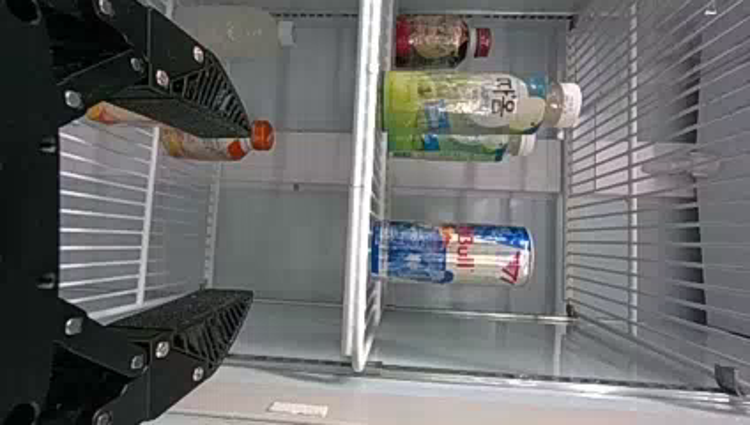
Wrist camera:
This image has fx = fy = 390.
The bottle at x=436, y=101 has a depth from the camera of 334 mm.
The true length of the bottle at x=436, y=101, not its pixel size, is 172 mm.
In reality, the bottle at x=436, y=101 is 52 mm wide.
